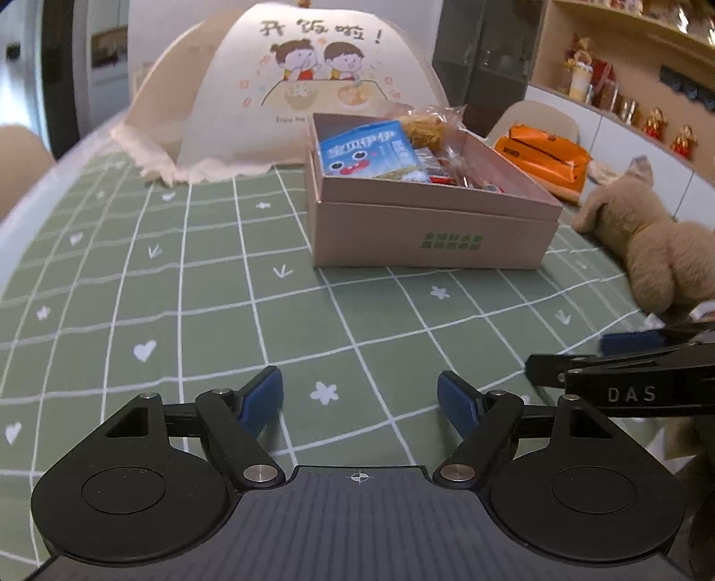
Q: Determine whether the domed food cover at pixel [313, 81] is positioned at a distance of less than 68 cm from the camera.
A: Yes
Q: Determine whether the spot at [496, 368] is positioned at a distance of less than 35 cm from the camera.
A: Yes
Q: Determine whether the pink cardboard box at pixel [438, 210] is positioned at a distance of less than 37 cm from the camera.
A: Yes
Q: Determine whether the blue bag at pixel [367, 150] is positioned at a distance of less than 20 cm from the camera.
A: No
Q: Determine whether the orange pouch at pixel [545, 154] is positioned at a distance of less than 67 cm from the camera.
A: Yes
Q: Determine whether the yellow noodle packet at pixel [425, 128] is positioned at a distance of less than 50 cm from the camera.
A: Yes
